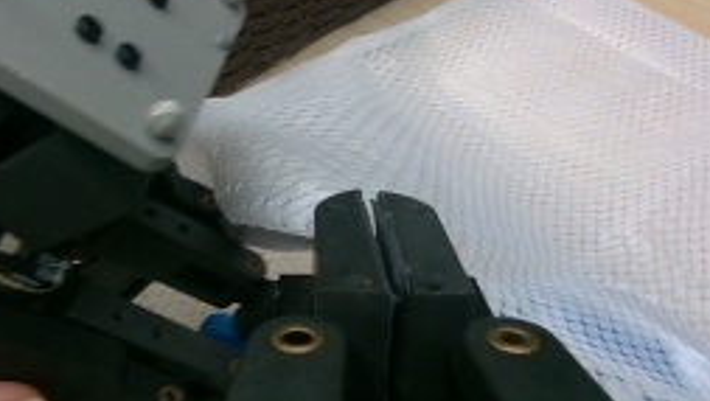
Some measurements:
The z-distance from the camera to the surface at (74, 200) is 8.9 cm.
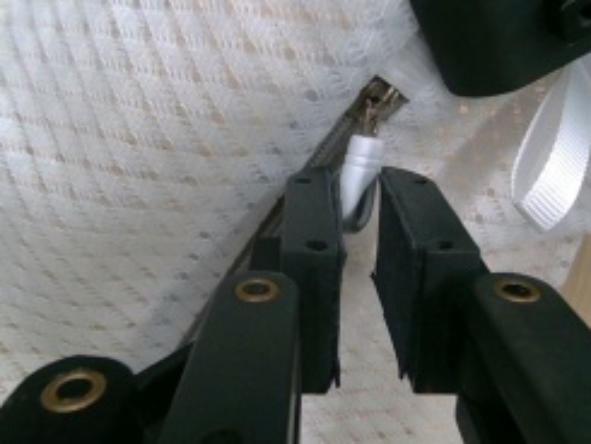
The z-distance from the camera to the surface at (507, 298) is 6.8 cm.
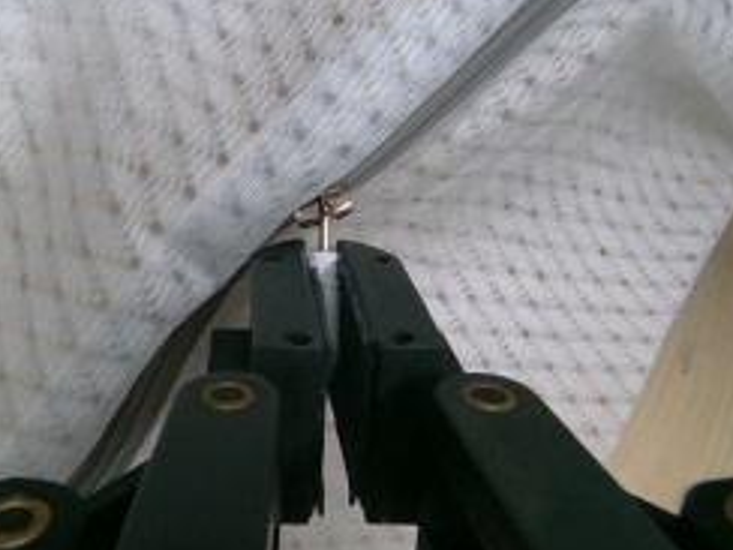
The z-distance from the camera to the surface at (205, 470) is 5.9 cm.
